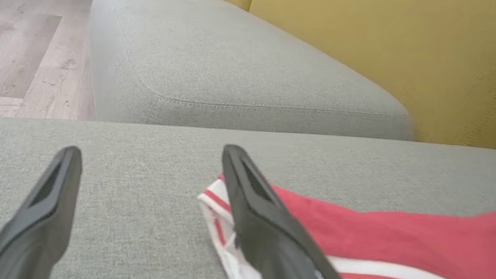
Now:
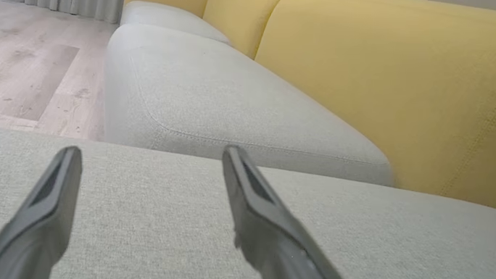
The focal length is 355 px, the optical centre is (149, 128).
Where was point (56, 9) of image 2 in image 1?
out of view
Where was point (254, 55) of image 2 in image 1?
[248, 7]
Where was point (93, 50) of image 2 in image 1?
[76, 17]
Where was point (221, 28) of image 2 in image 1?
out of view
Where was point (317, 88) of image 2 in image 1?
[320, 37]
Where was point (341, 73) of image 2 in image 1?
[346, 18]
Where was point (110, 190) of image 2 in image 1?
[97, 186]
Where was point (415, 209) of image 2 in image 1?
[458, 167]
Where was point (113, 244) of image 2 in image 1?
[104, 266]
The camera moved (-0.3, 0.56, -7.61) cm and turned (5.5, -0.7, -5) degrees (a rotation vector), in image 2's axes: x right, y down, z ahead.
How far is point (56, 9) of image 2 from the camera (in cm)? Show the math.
In image 1: out of view, so can't triangulate
Depth by eye ≈ 354.3 cm
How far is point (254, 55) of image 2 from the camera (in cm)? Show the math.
In image 1: (248, 7)
Lens distortion: small
With the camera's turn undone = (248, 7) rotated by (-5.5, 0.7, 5) degrees = (259, 52)
Shift in x = 259 − 254 = 5 px, too small to triangulate
Depth by eye ≈ 172.2 cm
